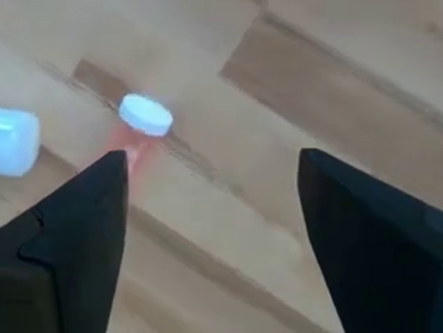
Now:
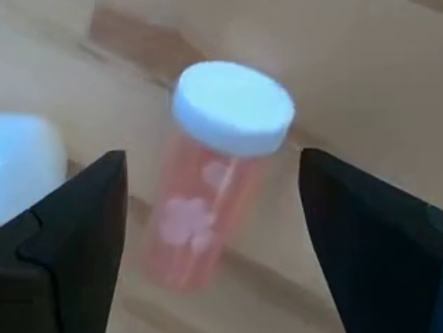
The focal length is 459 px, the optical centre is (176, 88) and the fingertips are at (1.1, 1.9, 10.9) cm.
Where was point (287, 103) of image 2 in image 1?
[169, 115]
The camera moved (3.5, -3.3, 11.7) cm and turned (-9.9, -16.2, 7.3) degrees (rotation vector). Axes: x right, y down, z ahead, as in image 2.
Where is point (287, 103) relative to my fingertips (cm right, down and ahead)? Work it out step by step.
Match in image 1: (169, 115)
Lens distortion: small
Without the rotation = (169, 115) rotated by (9.9, 16.2, -7.3) degrees = (301, 27)
Disparity in y = 27 - 103 = -76 px
Pixels from centre = 27 - 88 = -61 px
Depth = (focal length · move down - pixels from centre · move ahead) / disparity = (459 · (-3.3) - (-61) · 11.7) / (-76) = (-1514.7 - (-713.7)) / (-76) = -801 / (-76) = 10.5 cm
Right of the camera = (x - centre x) · depth / focal length = (287 - 176) · 10.5 / 459 = 2.5 cm
Down from the camera = (y - centre y) · depth / focal length = (103 - 88) · 10.5 / 459 = 0.3 cm
From the fingertips = (right, down, depth) - fingertips = (2.5, 0.3, 10.5) - (1.1, 1.9, 10.9) = (1.4, -1.6, -0.4) cm
Would the fingertips close on that exact spot? maybe
